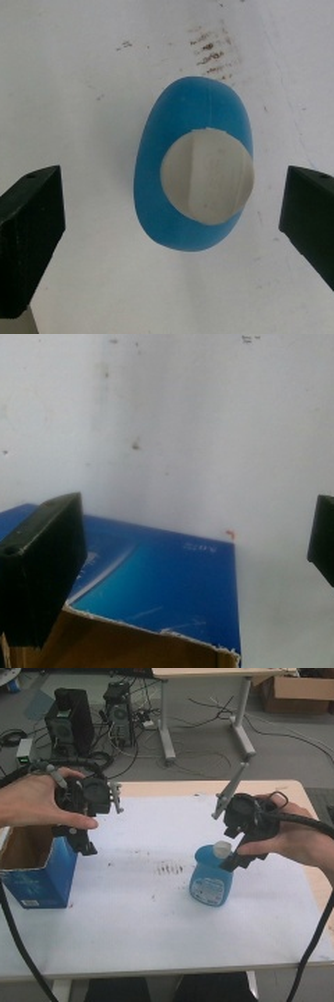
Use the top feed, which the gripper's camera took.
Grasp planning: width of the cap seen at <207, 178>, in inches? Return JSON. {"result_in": 1.2}
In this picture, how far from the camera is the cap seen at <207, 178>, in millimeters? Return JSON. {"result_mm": 98}
